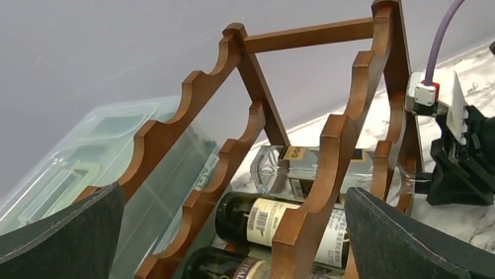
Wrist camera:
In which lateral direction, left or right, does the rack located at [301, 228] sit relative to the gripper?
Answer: Right.
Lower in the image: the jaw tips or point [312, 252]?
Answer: In the image, point [312, 252] appears lower than the jaw tips.
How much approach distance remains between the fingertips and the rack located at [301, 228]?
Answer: The rack located at [301, 228]: 2.9 centimeters.
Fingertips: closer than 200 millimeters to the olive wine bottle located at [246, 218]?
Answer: no
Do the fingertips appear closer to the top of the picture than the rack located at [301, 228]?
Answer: Yes.
